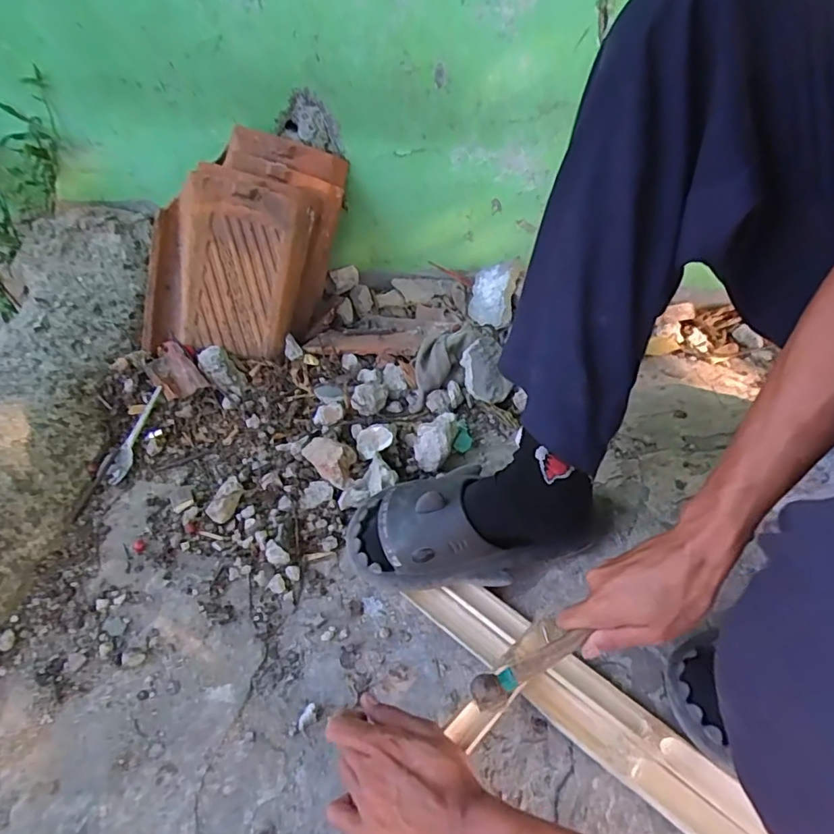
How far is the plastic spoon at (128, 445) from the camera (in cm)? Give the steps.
Edges: (161, 386), (111, 485)
Physical size across the view ~ 15.2 cm
Size in pixels = sqrt((161 - 111)**2 + (485 - 386)**2) = 111 px
Focal length ~ 520 px
Depth = focal length * physical size / size in pixels = 520 * 15.2 / 111 = 71.2 cm
